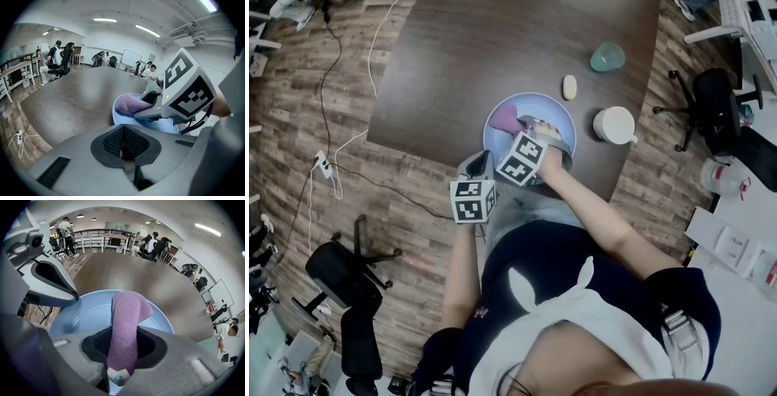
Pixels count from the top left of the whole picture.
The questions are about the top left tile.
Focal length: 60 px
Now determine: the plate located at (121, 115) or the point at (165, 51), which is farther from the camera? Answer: point at (165, 51)
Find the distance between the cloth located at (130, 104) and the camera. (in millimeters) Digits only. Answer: 159
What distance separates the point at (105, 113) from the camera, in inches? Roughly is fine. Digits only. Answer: 7
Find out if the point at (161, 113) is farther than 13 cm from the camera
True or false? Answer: False.
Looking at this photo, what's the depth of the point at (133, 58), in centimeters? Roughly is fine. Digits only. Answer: 371
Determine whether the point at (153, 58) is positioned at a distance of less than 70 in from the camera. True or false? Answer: False.
